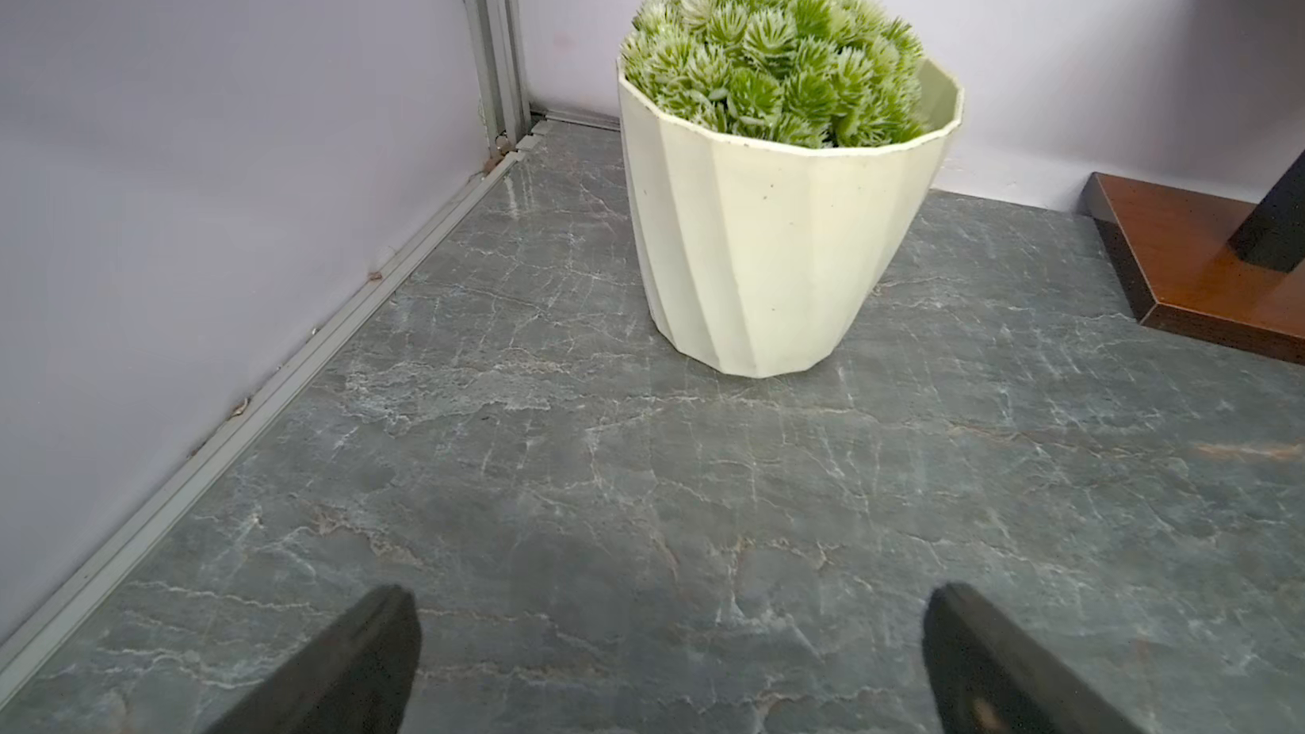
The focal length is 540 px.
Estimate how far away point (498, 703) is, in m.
0.166
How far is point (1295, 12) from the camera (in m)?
0.316
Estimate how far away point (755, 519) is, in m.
0.211
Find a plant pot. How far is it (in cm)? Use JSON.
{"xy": [768, 228], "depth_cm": 18.6}
